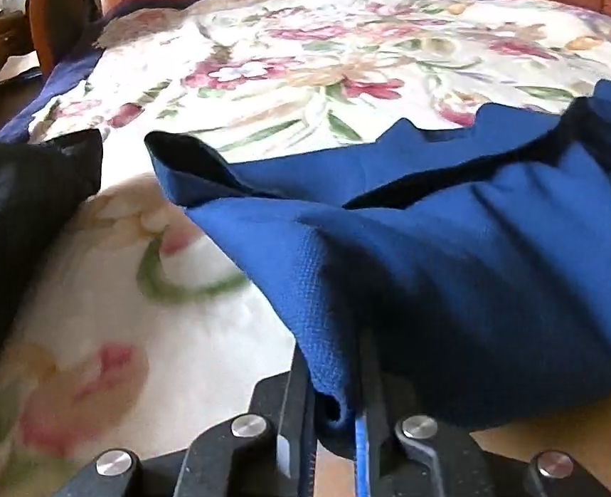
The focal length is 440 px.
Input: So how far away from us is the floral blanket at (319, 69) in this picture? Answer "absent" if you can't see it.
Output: From the viewpoint of this photo, the floral blanket at (319, 69) is 66.1 cm away.
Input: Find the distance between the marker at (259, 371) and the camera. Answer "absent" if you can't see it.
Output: absent
